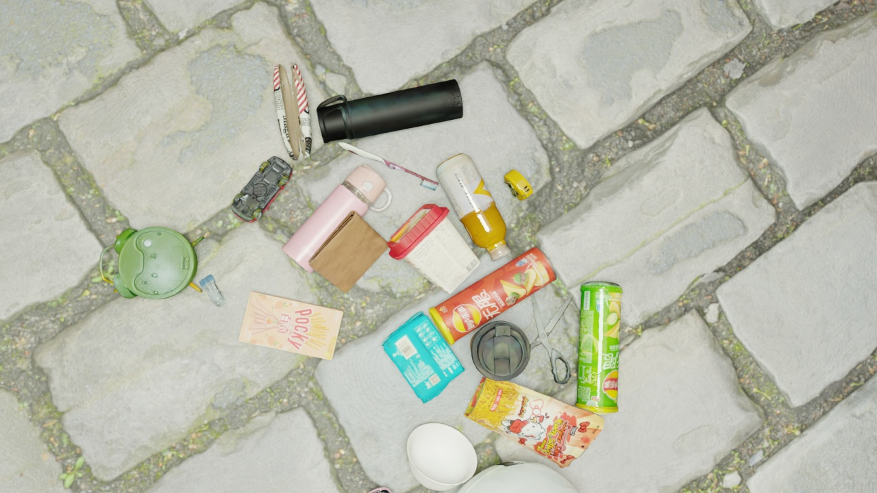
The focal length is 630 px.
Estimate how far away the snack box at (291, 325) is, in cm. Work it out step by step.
Edge pixels: (244, 315), (338, 335)
True size parallel to the image plane ≈ 16.1 cm
Size in pixels = √((338 − 244)² + (335 − 315)²) = 96 px
Distance from the camera = focal length × true size ÷ size in pixels = 630 × 16.1 ÷ 96 = 105.7 cm
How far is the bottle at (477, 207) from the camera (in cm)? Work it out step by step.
Edge pixels: (448, 158), (502, 256)
True size parallel to the image plane ≈ 19.1 cm
Size in pixels = √((502 − 448)² + (256 − 158)²) = 112 px
Distance from the camera = focal length × true size ÷ size in pixels = 630 × 19.1 ÷ 112 = 107.4 cm
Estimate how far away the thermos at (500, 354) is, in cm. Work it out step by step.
Edge pixels: (470, 351), (530, 351)
True size parallel to the image plane ≈ 9.7 cm
Size in pixels = 530 − 470 = 60 px
Distance from the camera = focal length × true size ÷ size in pixels = 630 × 9.7 ÷ 60 = 101.8 cm
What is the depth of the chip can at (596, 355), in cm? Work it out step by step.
Edge pixels: (601, 281), (596, 413)
True size parallel to the image plane ≈ 22.5 cm
Size in pixels = √((601 − 596)² + (413 − 281)²) = 132 px
Distance from the camera = focal length × true size ÷ size in pixels = 630 × 22.5 ÷ 132 = 107.4 cm
